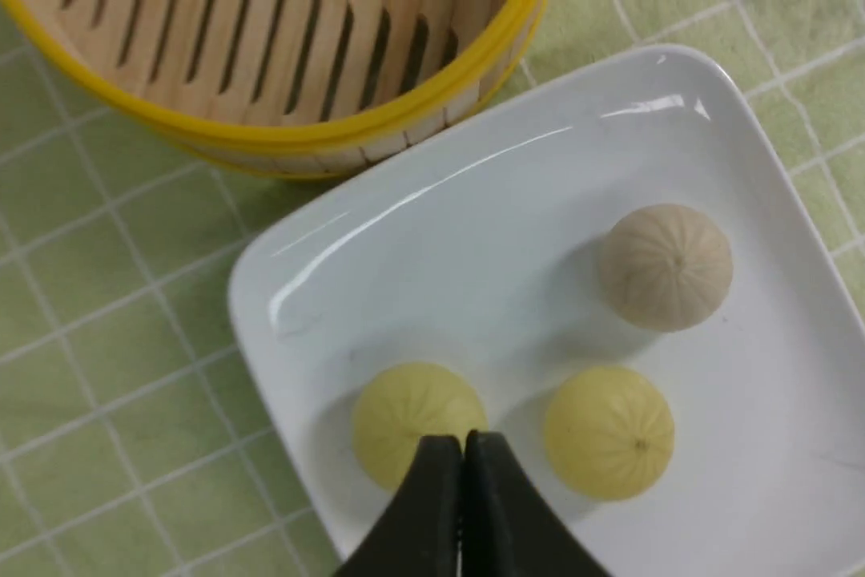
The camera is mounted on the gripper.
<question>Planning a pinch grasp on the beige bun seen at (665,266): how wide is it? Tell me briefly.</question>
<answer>Close to 5.3 cm.</answer>
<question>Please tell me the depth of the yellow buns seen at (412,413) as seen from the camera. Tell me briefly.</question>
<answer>28.4 cm.</answer>
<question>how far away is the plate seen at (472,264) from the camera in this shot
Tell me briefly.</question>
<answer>31.9 cm or so.</answer>
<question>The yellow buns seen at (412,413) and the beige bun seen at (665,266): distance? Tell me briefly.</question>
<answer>Around 11.3 cm.</answer>
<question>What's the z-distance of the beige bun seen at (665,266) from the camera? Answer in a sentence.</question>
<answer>That's 27.8 cm.</answer>
